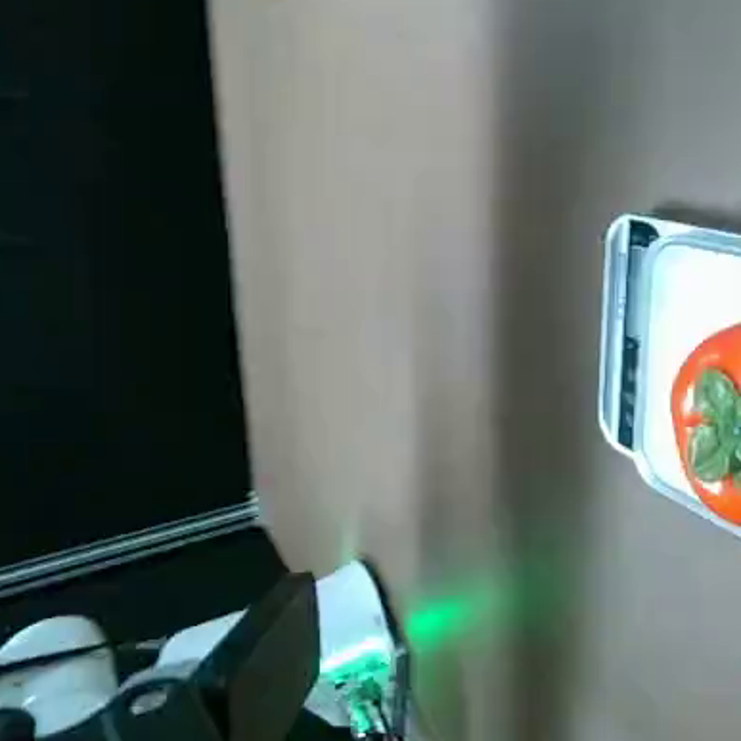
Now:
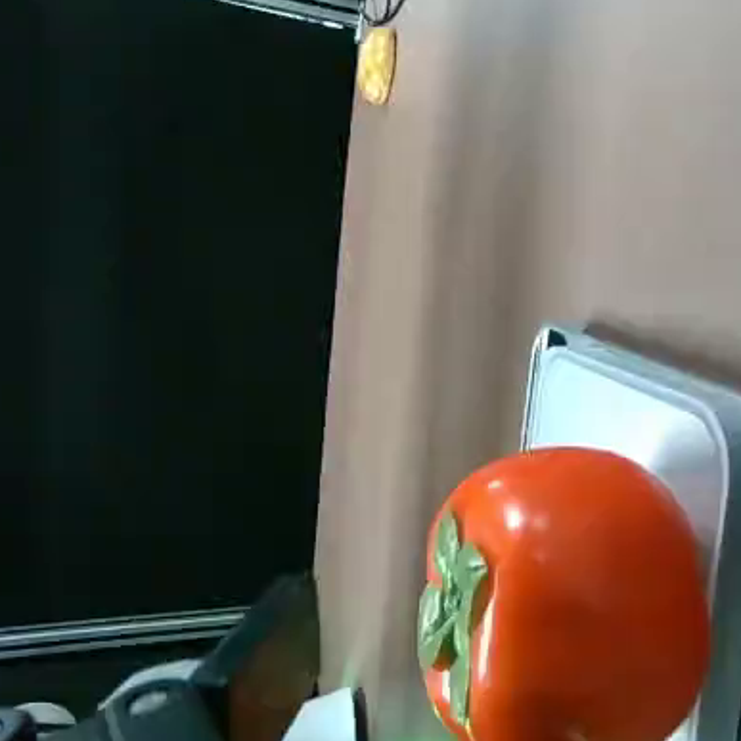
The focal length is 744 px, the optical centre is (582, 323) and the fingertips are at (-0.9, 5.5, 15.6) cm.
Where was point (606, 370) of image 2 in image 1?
[737, 251]
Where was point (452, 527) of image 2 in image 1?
[727, 381]
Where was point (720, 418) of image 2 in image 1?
out of view
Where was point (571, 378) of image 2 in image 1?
[701, 260]
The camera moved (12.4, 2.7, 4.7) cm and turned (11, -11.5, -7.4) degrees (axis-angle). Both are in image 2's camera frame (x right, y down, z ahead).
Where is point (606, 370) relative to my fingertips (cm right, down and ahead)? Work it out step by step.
Match in image 1: (737, 251)
Lens distortion: small
Corrected for the turn = (737, 251) rotated by (-11, 11.5, 7.4) degrees = (902, 427)
Shift in x = 902 - 606 = 296 px
Pixels from centre = 902 - 582 = 320 px
Depth = (focal length * move right - pixels from centre * move ahead) / shift = (744 * 12.4 - 320 * 4.7) / 296 = (9225.6 - 1504) / 296 = 7721.6 / 296 = 26.1 cm
Right of the camera = (x - centre x) * depth / focal length = (606 - 582) * 26.1 / 744 = 0.8 cm
Down from the camera = (y - centre y) * depth / focal length = (370 - 323) * 26.1 / 744 = 1.6 cm
Offset = (right, down, depth) - fingertips = (0.8, 1.6, 26.1) - (-0.9, 5.5, 15.6) = (1.7, -3.9, 10.5) cm
Between the fingers? no
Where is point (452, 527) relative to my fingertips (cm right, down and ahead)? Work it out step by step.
Match in image 1: (727, 381)
Lens distortion: small
Corrected for the turn = (727, 381) rotated by (-11, 11.5, 7.4) degrees = (880, 568)
Shift in x = 880 - 452 = 428 px
Pixels from centre = 880 - 582 = 298 px
Depth = (focal length * move right - pixels from centre * move ahead) / shift = (744 * 12.4 - 298 * 4.7) / 428 = (9225.6 - 1400.6) / 428 = 7825 / 428 = 18.3 cm
Right of the camera = (x - centre x) * depth / focal length = (452 - 582) * 18.3 / 744 = -3.2 cm
Down from the camera = (y - centre y) * depth / focal length = (527 - 323) * 18.3 / 744 = 5.0 cm
Offset = (right, down, depth) - fingertips = (-3.2, 5.0, 18.3) - (-0.9, 5.5, 15.6) = (-2.3, -0.5, 2.7) cm
Between the fingers? no
